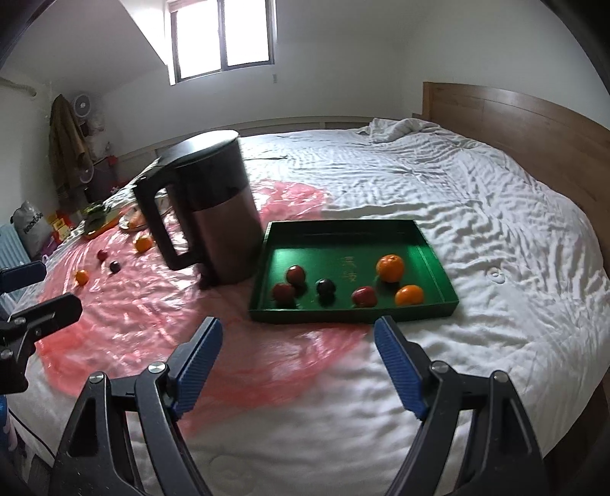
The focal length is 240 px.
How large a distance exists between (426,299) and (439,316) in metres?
0.04

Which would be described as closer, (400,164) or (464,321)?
(464,321)

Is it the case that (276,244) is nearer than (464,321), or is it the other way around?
(464,321)

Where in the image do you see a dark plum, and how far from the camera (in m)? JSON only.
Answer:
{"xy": [326, 286], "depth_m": 0.338}

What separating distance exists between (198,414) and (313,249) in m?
0.33

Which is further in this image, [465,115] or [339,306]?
[465,115]

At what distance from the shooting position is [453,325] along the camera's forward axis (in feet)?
0.86

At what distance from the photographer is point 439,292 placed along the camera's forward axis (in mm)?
329

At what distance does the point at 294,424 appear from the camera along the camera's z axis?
0.597ft

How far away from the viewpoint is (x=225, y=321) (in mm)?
309

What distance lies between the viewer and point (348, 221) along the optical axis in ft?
1.49

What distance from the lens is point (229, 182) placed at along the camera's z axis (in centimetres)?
30.5

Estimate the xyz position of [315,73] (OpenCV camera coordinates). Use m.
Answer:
(0.143, -1.549, 1.545)

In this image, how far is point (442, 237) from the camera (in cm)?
42.7

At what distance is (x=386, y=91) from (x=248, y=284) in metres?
2.19

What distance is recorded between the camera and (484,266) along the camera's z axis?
34.4 centimetres

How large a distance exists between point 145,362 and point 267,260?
26.4 centimetres

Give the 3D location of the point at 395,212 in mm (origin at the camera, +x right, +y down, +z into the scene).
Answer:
(231, -103, 518)

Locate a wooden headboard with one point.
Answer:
[534, 126]

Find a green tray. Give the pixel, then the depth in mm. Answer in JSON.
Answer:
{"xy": [343, 233], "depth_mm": 468}
